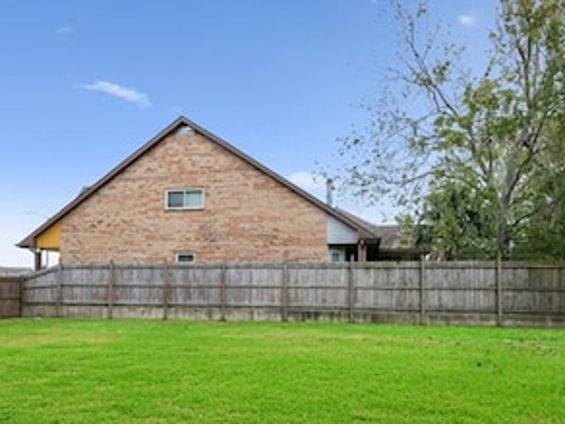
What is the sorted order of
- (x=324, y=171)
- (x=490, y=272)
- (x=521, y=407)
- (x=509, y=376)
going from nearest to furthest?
(x=521, y=407) < (x=509, y=376) < (x=490, y=272) < (x=324, y=171)

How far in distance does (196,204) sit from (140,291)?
4.19 meters

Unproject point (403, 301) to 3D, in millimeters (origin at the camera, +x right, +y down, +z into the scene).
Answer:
(3523, 2712, 16847)

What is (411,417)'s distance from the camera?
5.32 metres

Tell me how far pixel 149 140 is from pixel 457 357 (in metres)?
14.9

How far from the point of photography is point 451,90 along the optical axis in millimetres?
22567

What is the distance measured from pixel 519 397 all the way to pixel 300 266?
11328 mm

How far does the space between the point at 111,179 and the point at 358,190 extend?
990 cm

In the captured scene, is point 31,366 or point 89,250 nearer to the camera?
point 31,366

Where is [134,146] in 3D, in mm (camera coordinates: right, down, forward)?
(-5872, -2504, 21870)

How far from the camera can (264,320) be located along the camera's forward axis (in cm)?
1714

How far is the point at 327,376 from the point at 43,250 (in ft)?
60.4

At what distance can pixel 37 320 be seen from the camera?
17.1 meters

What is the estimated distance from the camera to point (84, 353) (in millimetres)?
9308

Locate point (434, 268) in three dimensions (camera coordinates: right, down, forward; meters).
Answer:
(4.36, 1.72, 16.75)

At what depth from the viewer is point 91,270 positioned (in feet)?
60.8

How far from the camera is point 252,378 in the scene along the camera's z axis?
7.13m

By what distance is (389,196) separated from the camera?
23344mm

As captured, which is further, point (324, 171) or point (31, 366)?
point (324, 171)

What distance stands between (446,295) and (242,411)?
12.4 meters

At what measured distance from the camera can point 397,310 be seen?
16816 millimetres

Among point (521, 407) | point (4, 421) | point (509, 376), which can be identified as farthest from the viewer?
point (509, 376)

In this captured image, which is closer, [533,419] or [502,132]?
[533,419]
